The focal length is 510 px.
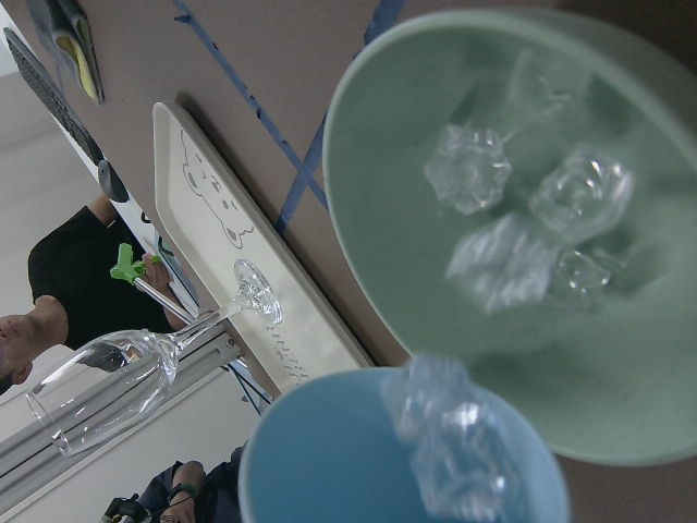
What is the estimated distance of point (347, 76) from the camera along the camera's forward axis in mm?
144

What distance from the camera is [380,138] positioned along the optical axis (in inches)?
6.89

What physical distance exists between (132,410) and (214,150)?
0.212m

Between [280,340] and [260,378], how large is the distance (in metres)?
0.155

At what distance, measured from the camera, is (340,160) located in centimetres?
17.5

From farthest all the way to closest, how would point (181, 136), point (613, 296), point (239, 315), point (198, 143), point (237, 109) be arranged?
1. point (239, 315)
2. point (181, 136)
3. point (198, 143)
4. point (237, 109)
5. point (613, 296)

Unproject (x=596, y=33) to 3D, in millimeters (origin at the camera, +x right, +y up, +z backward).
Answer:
(61, 57, -124)

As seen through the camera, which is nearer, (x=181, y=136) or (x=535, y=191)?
(x=535, y=191)

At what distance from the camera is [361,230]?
19.4 cm

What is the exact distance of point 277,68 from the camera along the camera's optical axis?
0.896 feet

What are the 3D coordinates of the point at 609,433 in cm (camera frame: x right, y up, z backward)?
(7.8, -5.1, -15.2)

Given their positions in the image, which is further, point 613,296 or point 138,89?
point 138,89

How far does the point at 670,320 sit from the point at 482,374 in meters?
0.065

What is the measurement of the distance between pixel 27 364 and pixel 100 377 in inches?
50.85

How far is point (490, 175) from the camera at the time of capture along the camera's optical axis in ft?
0.612

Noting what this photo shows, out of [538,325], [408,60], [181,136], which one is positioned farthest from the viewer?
[181,136]

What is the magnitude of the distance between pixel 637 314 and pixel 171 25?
1.085 feet

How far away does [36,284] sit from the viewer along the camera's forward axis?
1.524m

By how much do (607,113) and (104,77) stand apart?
0.517 meters

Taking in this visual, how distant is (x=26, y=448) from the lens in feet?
1.727

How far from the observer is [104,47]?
0.470m

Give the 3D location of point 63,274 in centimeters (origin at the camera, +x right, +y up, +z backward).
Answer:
(-84.8, -2.9, -150.2)

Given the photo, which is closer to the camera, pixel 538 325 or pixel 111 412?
pixel 538 325
